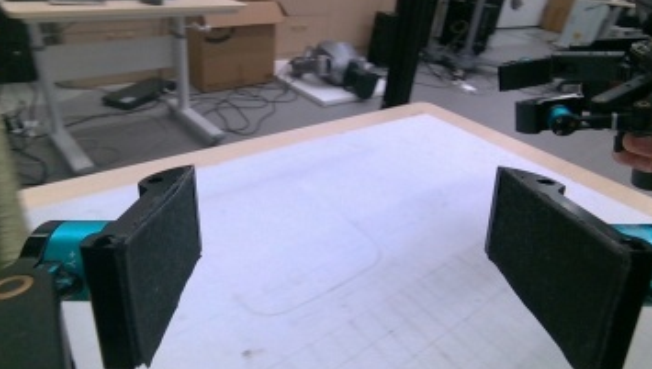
The surface at <487, 10> sits 12.1 feet from the camera.
The surface at <366, 8> sits 10.9 feet from the camera.
The surface at <318, 94> sits 8.2 feet from the camera.
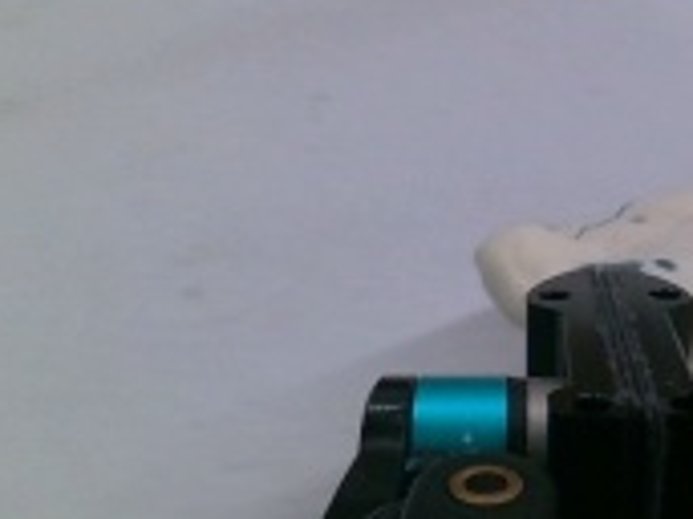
The surface at <459, 496> sits 0.2 feet from the camera.
The surface at <297, 176> sits 0.7 feet from the camera.
The surface at <658, 127> sits 0.7 feet from the camera.
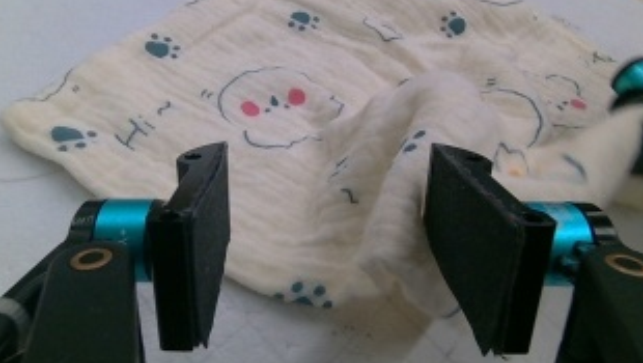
The surface at <517, 245> sits 0.2 feet from the camera.
The surface at <424, 272> sits 0.4 feet from the camera.
The surface at <529, 96> sits 0.8 feet from the camera.
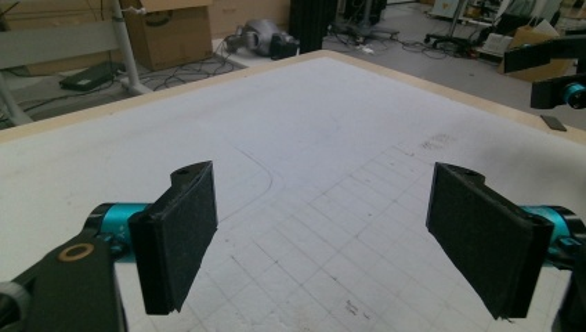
The surface at <214, 57> sits 8.1 feet from the camera.
The surface at <101, 109> sits 1.2 feet from the camera.
The surface at <286, 53> sits 7.7 feet from the camera.
